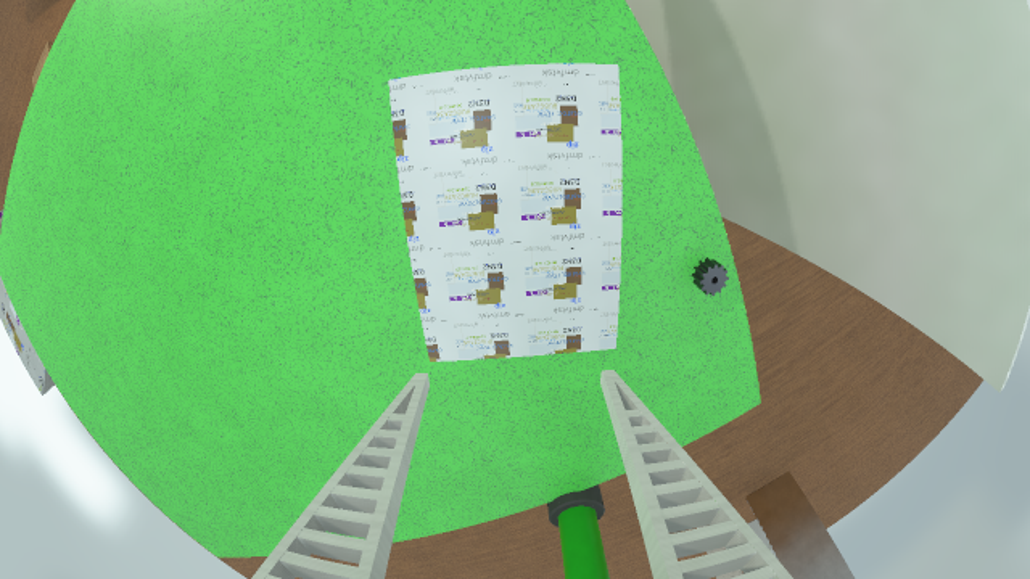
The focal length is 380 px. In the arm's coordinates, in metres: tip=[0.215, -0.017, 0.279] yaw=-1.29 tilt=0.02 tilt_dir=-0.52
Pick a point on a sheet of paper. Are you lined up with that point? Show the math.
Sheet of paper: at (512, 206)
Spot straight below the gripper: (508, 232)
Error right in the image ~ 0.004 m
Error up in the image ~ 0.025 m
Image right, in the arm's axes = (cos(yaw), sin(yaw)) = (cos(-1.29), sin(-1.29)) = (0.277, -0.961)
Image up, in the arm's axes = (-sin(yaw), cos(yaw)) = (0.961, 0.277)
Move = error right * image right + error up * image up = 0.004 * (0.277, -0.961) + 0.025 * (0.961, 0.277) = (0.025, 0.003) m
Target = tip + move = (0.215, -0.017) + (0.025, 0.003) = (0.240, -0.014) m
Length of the move = sqrt(0.025**2 + 0.003**2) = 0.025 m
Lined up (within 0.02 m)? 0.025 >= 0.02, so no
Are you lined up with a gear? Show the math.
Gear: at (710, 277)
Spot straight below the gripper: (508, 232)
Error right in the image ~ 0.209 m
Error up in the image ~ -0.041 m
Image right, in the arm's axes = (cos(yaw), sin(yaw)) = (cos(-1.29), sin(-1.29)) = (0.277, -0.961)
Image up, in the arm's axes = (-sin(yaw), cos(yaw)) = (0.961, 0.277)
Move = error right * image right + error up * image up = 0.209 * (0.277, -0.961) + (-0.041) * (0.961, 0.277) = (0.018, -0.212) m
Target = tip + move = (0.215, -0.017) + (0.018, -0.212) = (0.233, -0.229) m
Length of the move = sqrt(0.018**2 + (-0.212)**2) = 0.213 m
Lined up (within 0.02 m)? 0.213 >= 0.02, so no
